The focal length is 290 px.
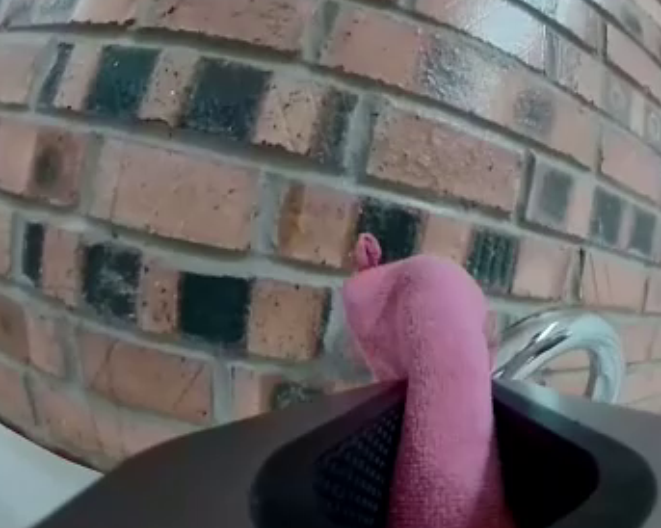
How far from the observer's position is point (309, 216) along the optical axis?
0.589 feet

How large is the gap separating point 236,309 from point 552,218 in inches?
9.30

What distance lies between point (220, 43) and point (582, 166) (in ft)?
0.933

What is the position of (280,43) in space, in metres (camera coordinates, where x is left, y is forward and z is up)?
(0.040, 0.160, 0.133)

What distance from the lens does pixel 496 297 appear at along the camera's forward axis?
18.9 cm

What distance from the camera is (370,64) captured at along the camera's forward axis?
0.162m

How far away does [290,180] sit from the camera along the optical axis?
0.176 meters

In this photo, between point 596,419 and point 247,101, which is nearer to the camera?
point 596,419

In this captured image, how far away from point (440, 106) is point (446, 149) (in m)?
0.029

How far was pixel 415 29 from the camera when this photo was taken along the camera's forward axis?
0.156 metres

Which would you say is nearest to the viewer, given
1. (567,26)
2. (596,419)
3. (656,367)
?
(596,419)

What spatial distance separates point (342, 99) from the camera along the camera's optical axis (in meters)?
0.166

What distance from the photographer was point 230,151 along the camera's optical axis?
17.3cm

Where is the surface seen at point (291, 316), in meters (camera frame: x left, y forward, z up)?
(0.025, 0.190, -0.033)

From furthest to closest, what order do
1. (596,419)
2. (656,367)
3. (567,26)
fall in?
(656,367), (567,26), (596,419)

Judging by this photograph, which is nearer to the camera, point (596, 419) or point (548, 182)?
point (596, 419)

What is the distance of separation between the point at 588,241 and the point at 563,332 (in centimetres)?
14.6

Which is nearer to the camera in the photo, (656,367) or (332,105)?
(332,105)

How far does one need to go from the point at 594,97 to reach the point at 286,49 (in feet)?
0.834

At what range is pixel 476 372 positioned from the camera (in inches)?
3.23

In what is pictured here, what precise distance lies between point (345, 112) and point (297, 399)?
190 mm

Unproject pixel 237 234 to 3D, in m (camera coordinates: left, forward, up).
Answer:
(0.055, 0.181, 0.017)

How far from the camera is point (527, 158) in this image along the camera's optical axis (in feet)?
0.558
